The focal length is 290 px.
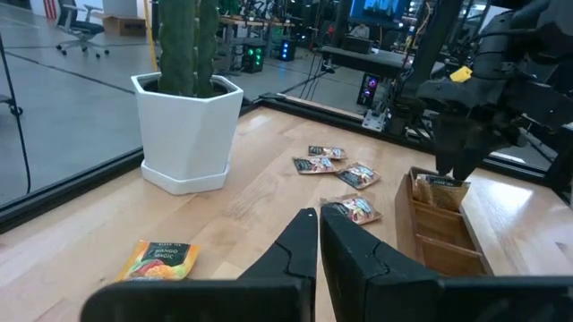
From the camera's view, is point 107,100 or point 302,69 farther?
point 302,69

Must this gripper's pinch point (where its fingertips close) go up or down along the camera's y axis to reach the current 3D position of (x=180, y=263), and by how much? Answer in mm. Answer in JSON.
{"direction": "down", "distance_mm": 78}

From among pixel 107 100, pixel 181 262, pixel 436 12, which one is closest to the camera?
pixel 181 262

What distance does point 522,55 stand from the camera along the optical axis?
0.322m

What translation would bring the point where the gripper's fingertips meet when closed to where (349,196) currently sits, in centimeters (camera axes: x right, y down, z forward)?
(8.5, 3.2, 34.7)

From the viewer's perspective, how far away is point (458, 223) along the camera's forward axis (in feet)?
1.238

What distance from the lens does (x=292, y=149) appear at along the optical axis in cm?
58.9

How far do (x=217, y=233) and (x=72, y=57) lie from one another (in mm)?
4418

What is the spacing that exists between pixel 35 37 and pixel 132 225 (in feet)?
15.673

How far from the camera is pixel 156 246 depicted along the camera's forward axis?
0.300 meters

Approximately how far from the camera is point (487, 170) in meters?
0.674

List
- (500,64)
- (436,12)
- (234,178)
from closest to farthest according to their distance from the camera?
(500,64), (234,178), (436,12)

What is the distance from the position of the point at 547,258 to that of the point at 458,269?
205 mm

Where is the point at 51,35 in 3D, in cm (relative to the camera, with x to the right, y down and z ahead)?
(-314.1, -170.2, 379.1)

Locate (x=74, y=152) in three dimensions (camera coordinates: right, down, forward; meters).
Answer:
(-1.341, -0.071, 1.796)

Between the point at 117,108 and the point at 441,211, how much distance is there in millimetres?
2749

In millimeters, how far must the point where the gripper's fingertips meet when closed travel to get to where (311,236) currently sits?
31

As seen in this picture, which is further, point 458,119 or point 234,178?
point 234,178

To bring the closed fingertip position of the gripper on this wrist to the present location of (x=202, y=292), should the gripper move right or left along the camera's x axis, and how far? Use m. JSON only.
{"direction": "left", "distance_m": 0.021}

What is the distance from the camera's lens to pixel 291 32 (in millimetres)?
3969

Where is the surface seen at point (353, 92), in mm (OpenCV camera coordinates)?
(765, -851, 3454)

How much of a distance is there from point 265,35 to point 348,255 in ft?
13.679

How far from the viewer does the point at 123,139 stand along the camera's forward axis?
204.8 centimetres

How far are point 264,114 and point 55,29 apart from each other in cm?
483.2

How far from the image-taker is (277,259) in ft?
0.215

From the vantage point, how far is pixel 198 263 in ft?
0.980

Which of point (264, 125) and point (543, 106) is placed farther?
point (264, 125)
